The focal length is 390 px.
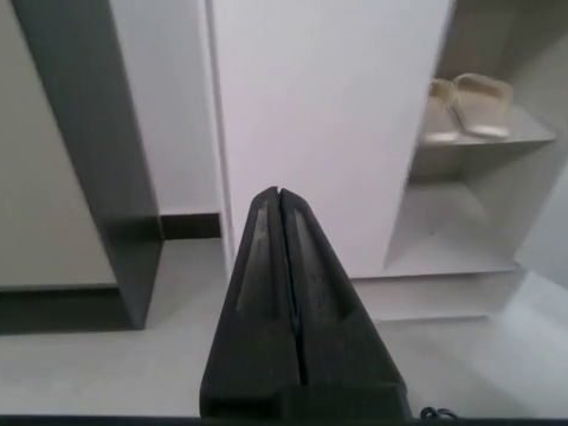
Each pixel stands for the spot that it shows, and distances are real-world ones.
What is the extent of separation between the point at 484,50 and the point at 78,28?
569 mm

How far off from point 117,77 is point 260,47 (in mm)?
286

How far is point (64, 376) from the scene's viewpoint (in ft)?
1.86

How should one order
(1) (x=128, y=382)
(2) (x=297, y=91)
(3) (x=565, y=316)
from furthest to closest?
1. (3) (x=565, y=316)
2. (1) (x=128, y=382)
3. (2) (x=297, y=91)

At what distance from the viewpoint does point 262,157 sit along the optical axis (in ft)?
1.44

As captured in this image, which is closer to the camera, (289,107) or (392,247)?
(289,107)

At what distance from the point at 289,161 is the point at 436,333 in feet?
1.37

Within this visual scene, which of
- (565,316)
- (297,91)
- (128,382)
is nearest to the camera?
(297,91)

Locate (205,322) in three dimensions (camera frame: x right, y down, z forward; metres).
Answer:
(-0.133, 0.185, 0.648)

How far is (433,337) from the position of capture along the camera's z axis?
2.158 feet

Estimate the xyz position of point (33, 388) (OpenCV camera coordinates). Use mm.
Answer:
(-379, 267, 550)

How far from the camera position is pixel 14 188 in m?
0.43

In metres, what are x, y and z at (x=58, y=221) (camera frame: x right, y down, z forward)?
(-0.282, 0.011, 0.463)

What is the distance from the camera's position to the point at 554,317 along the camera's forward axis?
2.286ft

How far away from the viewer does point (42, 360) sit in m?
0.58

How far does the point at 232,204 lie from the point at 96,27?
283 mm

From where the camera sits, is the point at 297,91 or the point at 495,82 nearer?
the point at 297,91

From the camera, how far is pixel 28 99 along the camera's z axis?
0.37m

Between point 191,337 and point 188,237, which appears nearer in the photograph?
point 191,337

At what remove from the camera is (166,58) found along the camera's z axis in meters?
0.58

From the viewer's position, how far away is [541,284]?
74.7 cm

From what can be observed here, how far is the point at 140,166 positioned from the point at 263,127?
311 mm

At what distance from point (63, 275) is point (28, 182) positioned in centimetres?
15.7
